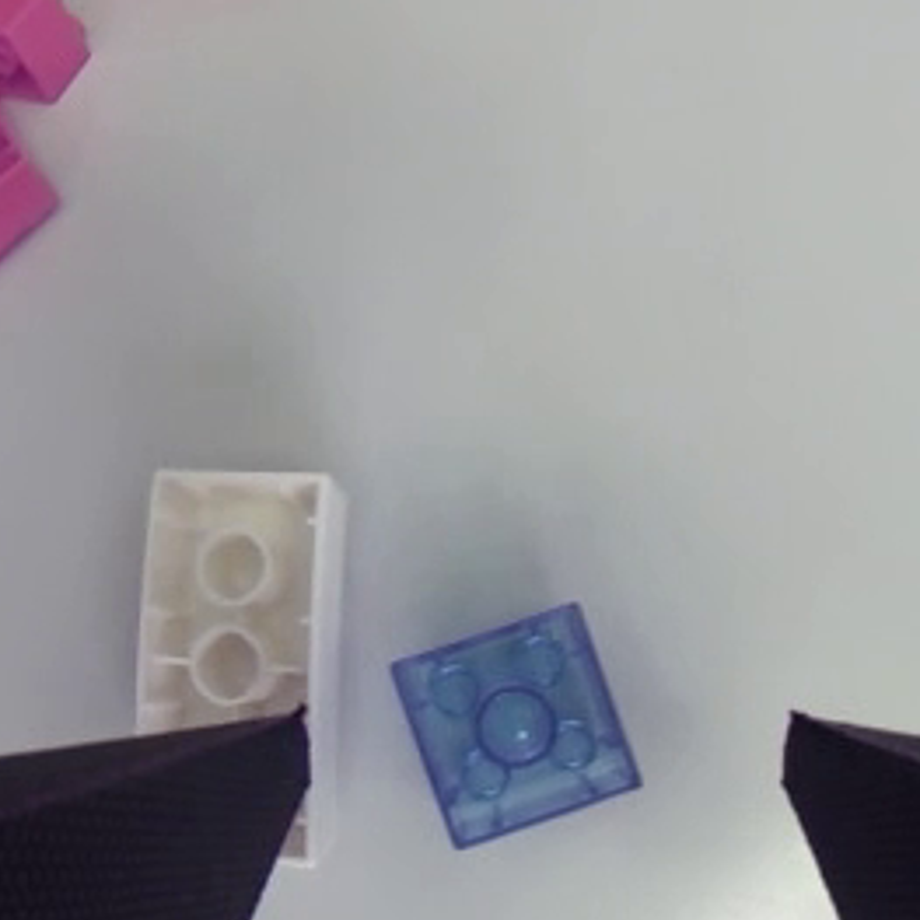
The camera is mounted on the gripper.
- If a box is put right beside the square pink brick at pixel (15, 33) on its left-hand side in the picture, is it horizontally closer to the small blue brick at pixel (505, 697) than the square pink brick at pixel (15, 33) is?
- no
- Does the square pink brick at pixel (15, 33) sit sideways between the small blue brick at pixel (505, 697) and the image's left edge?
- yes
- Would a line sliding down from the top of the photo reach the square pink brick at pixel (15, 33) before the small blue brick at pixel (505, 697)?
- yes
